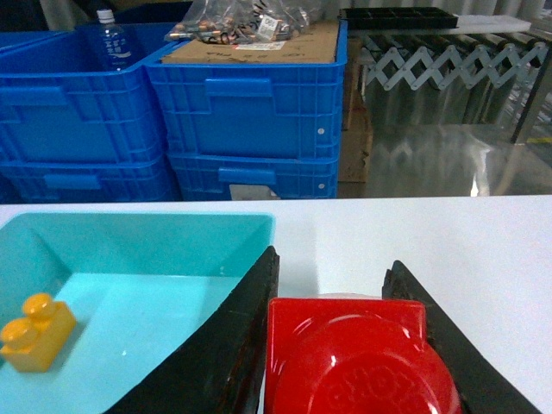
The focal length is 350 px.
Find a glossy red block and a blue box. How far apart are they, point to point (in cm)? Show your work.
Glossy red block: at (343, 355), depth ~ 6.1 cm
Blue box: at (227, 109), depth ~ 58.1 cm
Offset across the image ~ 22.7 cm
Depth offset = 58.1 - 6.1 = 52.0 cm
Straight-line distance = sqrt(offset across the image**2 + depth offset**2) = sqrt(22.7**2 + 52.0**2) = 56.7 cm
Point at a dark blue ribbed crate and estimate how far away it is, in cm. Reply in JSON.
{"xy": [70, 111], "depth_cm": 54.4}
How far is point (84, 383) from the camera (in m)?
0.344
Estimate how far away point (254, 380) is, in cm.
7.0
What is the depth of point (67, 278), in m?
0.441
